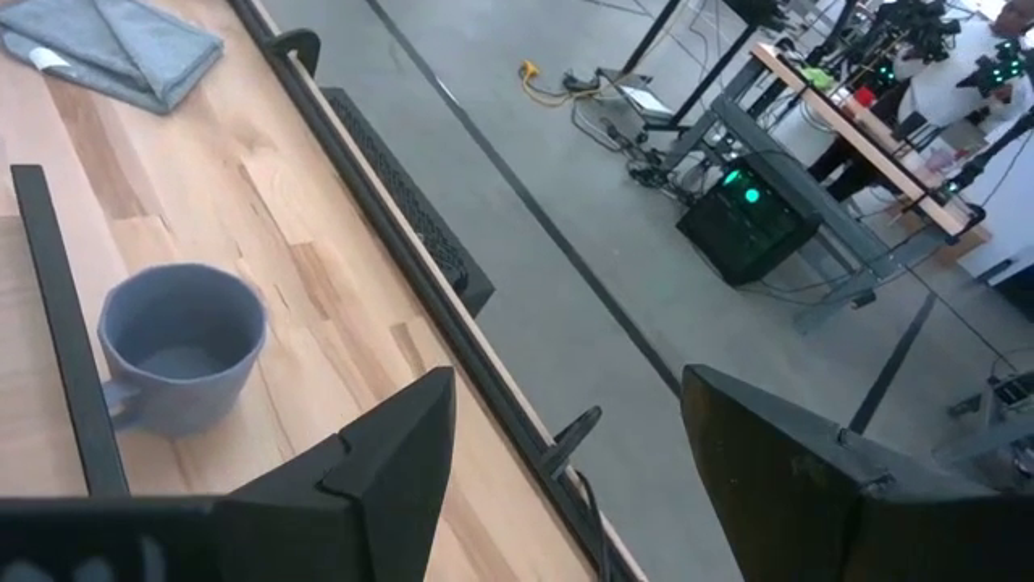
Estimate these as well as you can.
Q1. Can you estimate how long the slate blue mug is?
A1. about 11.7 centimeters

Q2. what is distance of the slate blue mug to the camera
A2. about 36.6 centimeters

